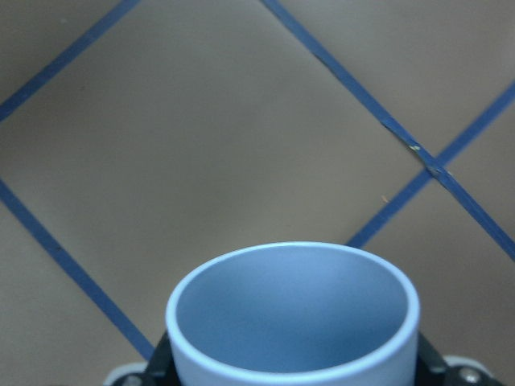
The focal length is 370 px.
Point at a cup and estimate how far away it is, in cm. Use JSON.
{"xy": [295, 313], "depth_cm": 15.9}
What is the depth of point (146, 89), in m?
0.273
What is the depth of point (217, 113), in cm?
27.3
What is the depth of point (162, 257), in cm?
26.2
